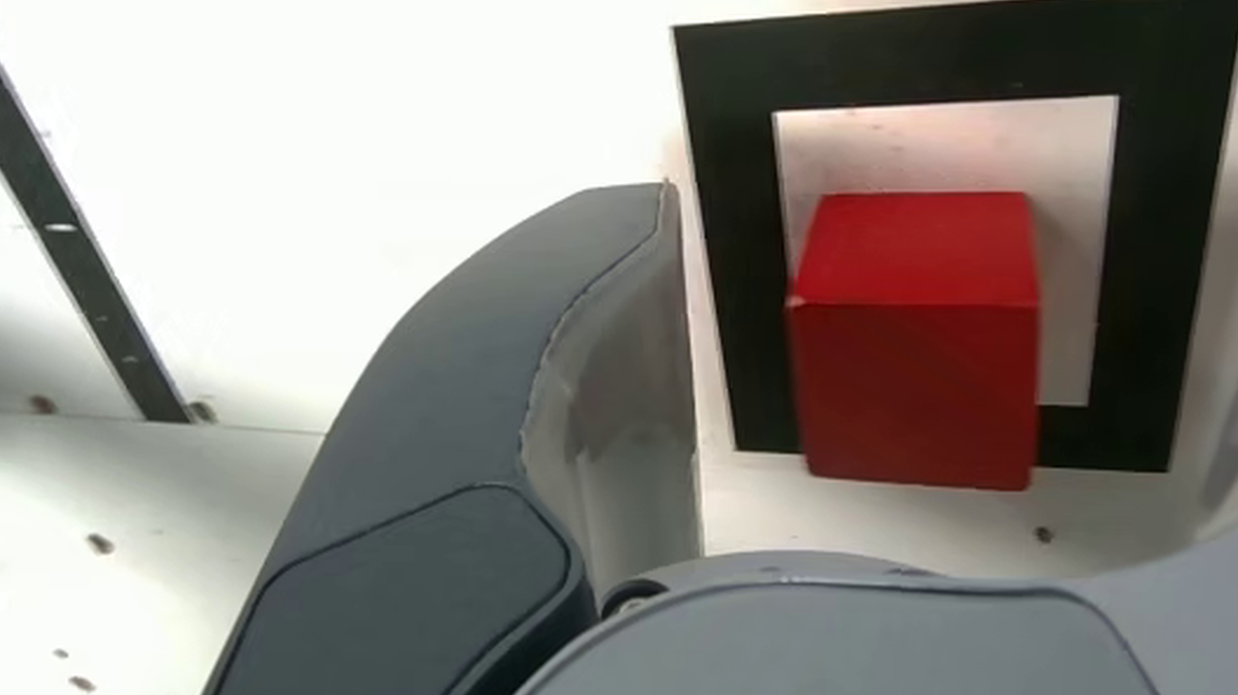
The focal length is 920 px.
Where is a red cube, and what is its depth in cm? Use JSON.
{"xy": [913, 305], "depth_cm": 14.8}
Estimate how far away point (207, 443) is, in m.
0.281
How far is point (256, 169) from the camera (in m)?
0.219
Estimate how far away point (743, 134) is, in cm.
18.2
